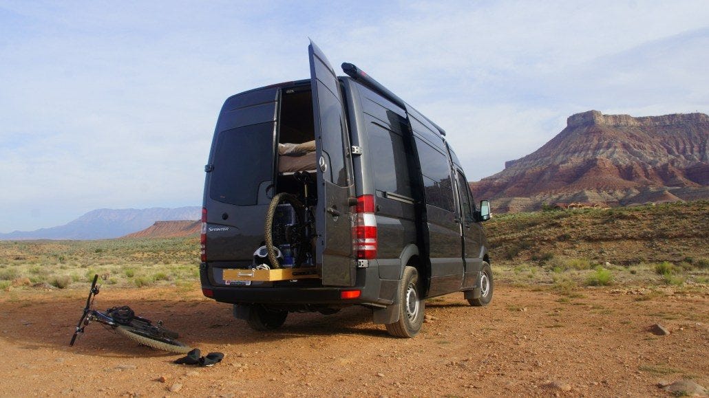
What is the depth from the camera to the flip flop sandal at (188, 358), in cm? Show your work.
Edge pixels: (174, 361), (199, 361)
Real span across the line of sight ≈ 24.5 cm
Span in the image = 199 - 174 = 25 px
Focal length ≈ 520 px
Depth = focal length × real span / span in the image = 520 × 24.5 / 25 = 509.6 cm
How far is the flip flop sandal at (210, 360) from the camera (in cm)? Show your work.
Edge pixels: (199, 363), (224, 354)
Real span across the line of sight ≈ 26.2 cm
Span in the image = √((224 - 199)² + (363 - 354)²) = 27 px
Depth = focal length × real span / span in the image = 520 × 26.2 / 27 = 504.6 cm
